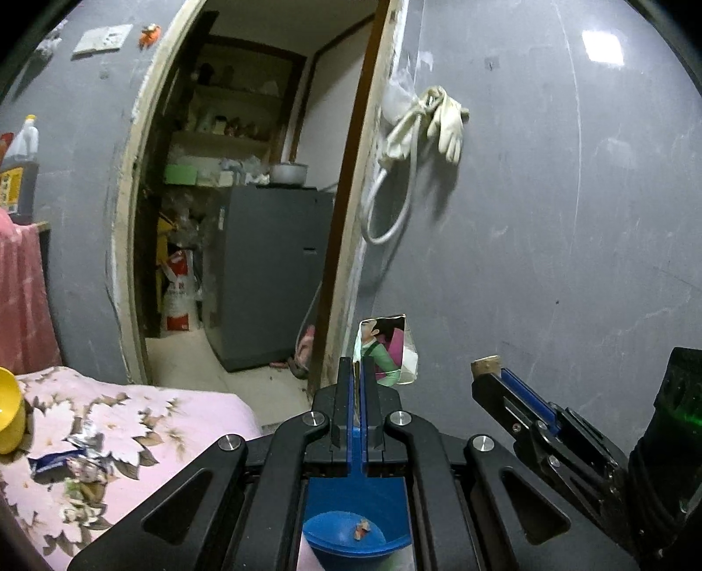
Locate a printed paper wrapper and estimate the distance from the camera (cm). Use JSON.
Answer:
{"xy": [388, 349], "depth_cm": 13.6}

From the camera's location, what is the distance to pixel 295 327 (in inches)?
50.85

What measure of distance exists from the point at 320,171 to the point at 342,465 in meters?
1.505

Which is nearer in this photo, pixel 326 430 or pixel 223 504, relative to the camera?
pixel 223 504

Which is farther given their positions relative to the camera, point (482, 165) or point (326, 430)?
point (482, 165)

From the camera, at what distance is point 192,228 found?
1.343 m

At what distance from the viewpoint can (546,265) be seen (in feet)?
1.661

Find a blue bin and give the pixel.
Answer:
(351, 538)

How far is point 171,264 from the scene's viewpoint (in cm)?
128.8

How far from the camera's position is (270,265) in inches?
43.80

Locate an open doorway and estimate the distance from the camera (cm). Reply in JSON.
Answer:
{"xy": [246, 220], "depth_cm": 98.2}

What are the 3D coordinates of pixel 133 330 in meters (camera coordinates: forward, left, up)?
(0.556, 0.602, -0.094)

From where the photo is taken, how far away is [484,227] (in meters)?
0.636

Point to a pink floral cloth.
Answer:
(132, 422)

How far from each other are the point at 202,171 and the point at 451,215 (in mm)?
1699

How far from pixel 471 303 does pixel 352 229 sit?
0.445 metres

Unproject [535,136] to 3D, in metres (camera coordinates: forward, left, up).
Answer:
(0.473, -0.463, 0.401)

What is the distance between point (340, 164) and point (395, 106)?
1.860 feet

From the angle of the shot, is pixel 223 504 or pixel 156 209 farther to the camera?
pixel 156 209

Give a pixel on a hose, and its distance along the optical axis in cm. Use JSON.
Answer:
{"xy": [414, 157], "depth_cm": 70.3}

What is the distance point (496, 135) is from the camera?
1.850 ft

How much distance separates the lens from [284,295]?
120.1cm
